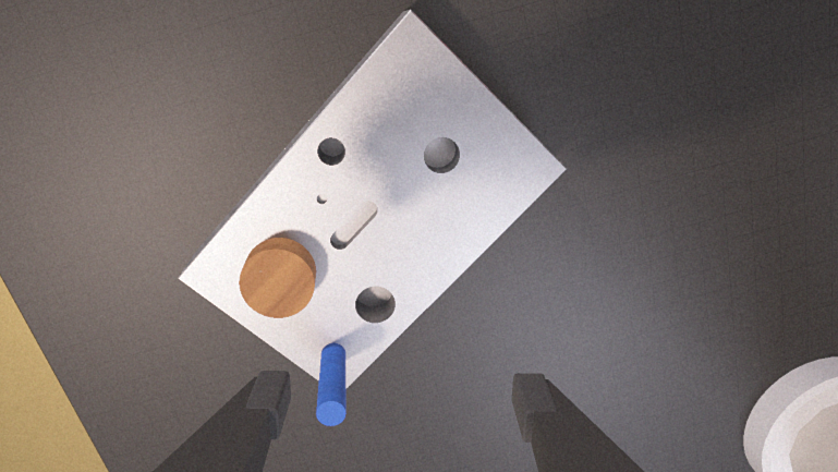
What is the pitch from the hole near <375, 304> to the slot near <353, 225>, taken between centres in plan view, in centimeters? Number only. 3.8
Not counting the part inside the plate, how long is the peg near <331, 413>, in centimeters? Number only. 4.7
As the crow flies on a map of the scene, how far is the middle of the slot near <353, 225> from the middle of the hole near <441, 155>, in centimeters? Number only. 4.7
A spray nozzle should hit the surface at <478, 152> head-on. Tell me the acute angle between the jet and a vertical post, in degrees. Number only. 0
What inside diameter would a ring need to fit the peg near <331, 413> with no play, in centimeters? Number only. 1.1
